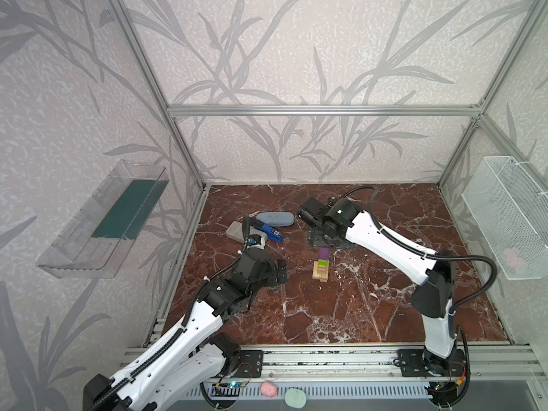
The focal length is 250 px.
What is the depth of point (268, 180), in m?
1.281
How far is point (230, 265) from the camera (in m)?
0.585
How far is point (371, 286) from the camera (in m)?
0.915
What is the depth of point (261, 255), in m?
0.594
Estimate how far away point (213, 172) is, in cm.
122.8
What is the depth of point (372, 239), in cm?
52.6
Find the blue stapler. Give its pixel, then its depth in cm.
(273, 234), 101.1 cm
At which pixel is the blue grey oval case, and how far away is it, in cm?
(272, 218), 106.8 cm
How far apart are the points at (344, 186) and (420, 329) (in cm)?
67.9
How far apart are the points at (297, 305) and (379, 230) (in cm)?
48.7
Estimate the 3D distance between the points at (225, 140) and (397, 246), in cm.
88.0
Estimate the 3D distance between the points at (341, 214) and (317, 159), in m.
0.673
